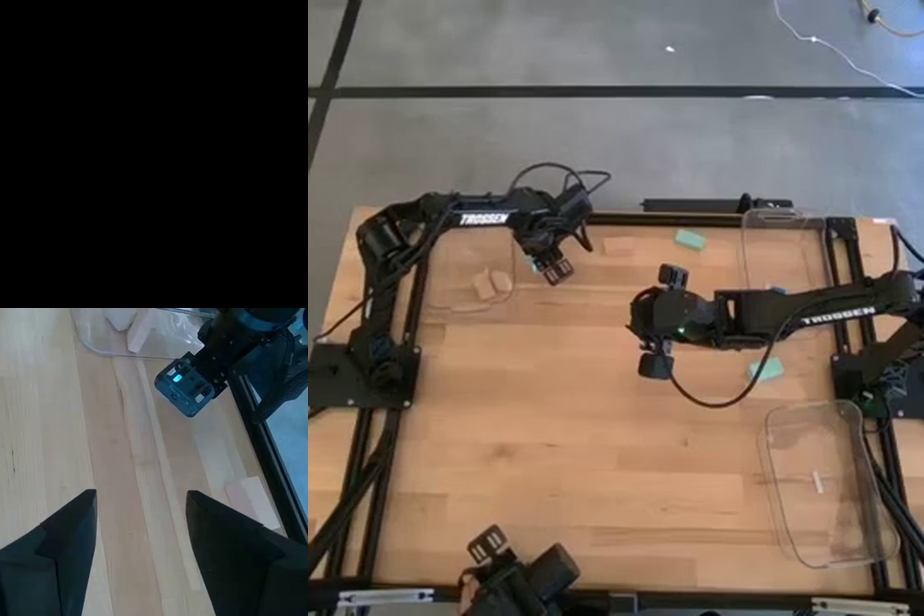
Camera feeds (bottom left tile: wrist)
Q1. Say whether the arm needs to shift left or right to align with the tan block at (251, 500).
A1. Right.

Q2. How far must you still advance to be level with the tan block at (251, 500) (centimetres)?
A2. About 16.7 centimetres.

